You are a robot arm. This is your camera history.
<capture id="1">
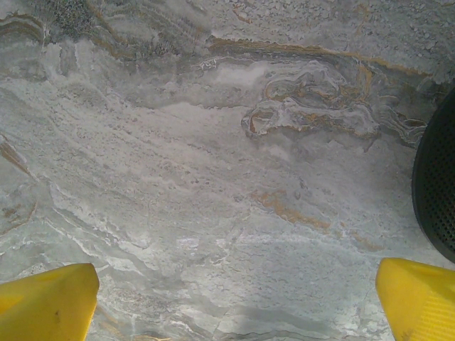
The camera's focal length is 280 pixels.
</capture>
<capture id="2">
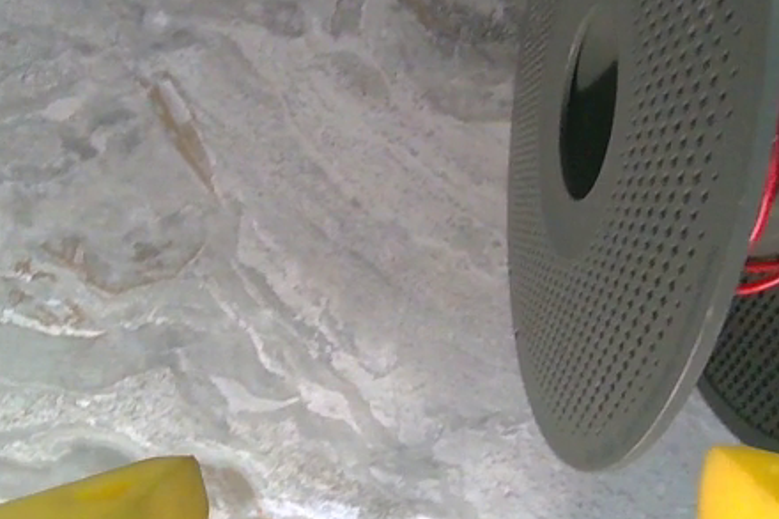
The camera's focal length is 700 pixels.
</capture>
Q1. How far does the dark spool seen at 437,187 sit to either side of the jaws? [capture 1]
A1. Around 16.4 cm to the right.

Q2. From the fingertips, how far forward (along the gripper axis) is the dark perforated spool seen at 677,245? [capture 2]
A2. 4.7 cm in the pointing direction.

